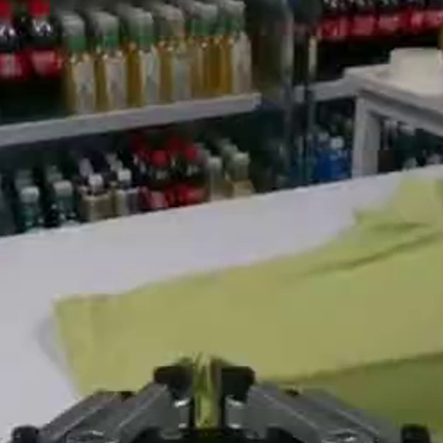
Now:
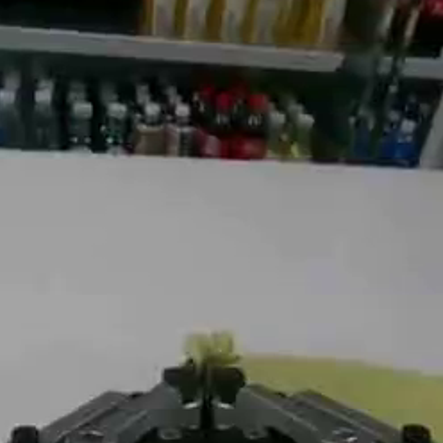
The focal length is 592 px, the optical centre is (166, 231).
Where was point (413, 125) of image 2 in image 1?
[341, 141]
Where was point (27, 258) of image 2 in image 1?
out of view
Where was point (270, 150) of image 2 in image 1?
[214, 192]
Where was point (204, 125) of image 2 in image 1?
[147, 183]
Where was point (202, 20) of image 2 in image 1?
[123, 90]
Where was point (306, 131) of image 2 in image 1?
[244, 167]
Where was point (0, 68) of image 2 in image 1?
out of view
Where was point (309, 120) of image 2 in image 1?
[245, 157]
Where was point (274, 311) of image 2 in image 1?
[185, 336]
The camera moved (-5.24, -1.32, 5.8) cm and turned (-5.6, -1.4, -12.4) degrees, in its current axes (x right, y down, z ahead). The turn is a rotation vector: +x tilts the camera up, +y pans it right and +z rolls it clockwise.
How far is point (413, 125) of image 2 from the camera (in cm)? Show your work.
In image 1: (341, 141)
Lens distortion: small
With the camera's turn undone = (341, 141) rotated by (5.6, 1.4, 12.4) degrees = (382, 123)
Shift in x = 382 - 413 = -31 px
Pixels from centre = 382 - 166 = 216 px
Depth = (focal length * move right - pixels from centre * move ahead) / shift = (592 * (-5.24) - 216 * 5.8) / (-31) = (-3102.08 - 1252.8) / (-31) = -4354.88 / (-31) = 140.5 cm
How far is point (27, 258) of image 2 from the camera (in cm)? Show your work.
In image 1: out of view, so can't triangulate
Depth by eye ≈ 36.8 cm
